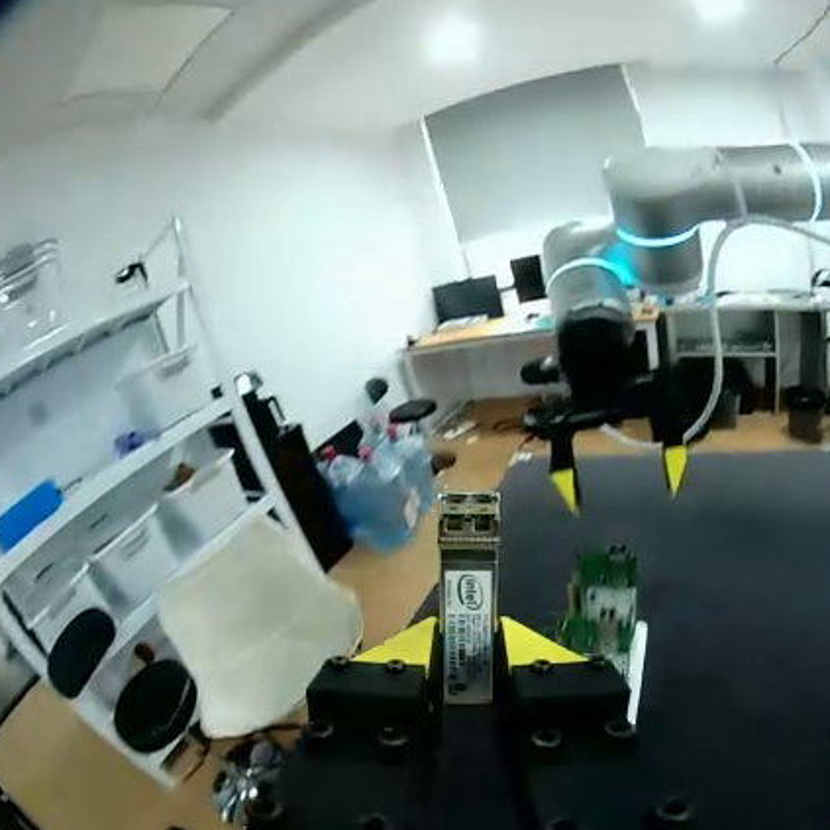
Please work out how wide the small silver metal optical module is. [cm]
1.6 cm
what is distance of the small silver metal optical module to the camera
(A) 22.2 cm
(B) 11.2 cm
B
